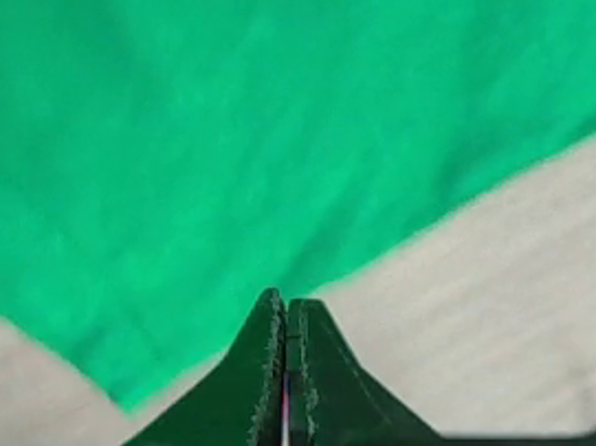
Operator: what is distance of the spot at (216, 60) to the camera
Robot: 0.202 m
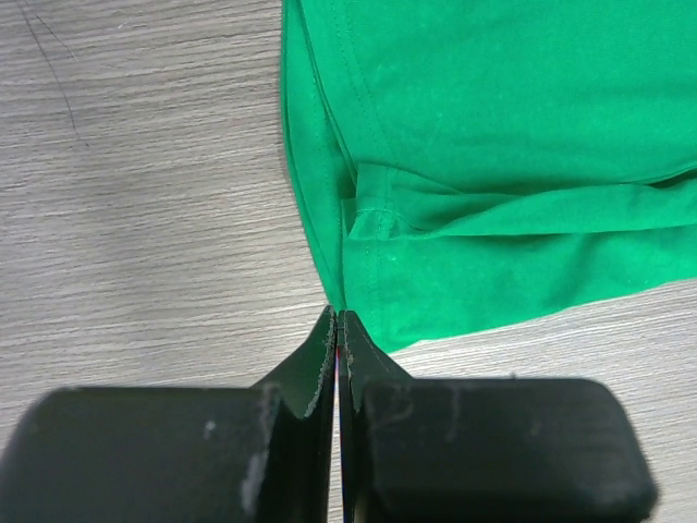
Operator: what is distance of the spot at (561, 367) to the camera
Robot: 0.267 m
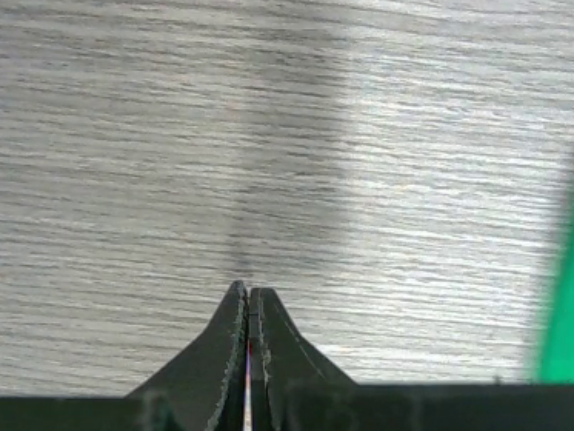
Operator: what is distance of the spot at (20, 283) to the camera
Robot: 0.160 m
